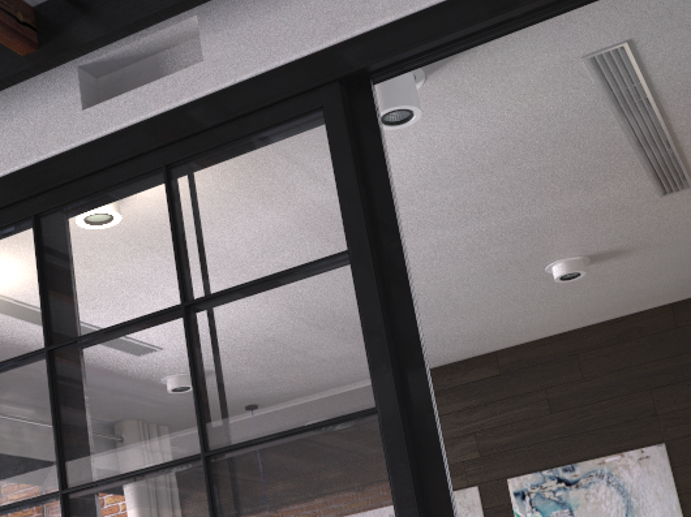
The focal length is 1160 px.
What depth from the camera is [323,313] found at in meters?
2.66

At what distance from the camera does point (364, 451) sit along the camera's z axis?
2.53 m

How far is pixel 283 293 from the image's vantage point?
2722 millimetres

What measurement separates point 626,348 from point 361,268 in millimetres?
4284

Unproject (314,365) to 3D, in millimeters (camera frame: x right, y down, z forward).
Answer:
(-70, 245, 2640)

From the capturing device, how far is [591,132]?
420 centimetres

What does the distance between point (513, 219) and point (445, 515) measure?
258 cm

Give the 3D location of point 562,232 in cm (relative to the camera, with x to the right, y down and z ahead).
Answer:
(96, -11, 514)

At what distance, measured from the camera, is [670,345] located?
6.49 meters

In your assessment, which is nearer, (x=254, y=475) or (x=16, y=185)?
(x=254, y=475)

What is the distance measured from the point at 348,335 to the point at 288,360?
0.16 metres

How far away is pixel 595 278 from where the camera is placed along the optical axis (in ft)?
19.2

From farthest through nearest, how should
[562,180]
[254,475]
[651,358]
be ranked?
[651,358], [562,180], [254,475]

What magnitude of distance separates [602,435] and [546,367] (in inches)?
20.4

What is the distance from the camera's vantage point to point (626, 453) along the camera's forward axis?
21.1ft

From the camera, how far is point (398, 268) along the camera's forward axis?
2651mm

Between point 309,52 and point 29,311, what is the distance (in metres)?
1.00

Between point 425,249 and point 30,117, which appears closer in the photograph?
point 30,117

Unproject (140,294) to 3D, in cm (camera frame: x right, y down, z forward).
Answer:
(-51, 9, 289)

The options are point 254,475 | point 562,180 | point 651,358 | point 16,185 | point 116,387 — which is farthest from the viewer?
point 651,358

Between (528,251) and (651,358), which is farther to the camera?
(651,358)

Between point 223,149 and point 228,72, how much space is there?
19 cm

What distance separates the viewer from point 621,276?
5.92 meters
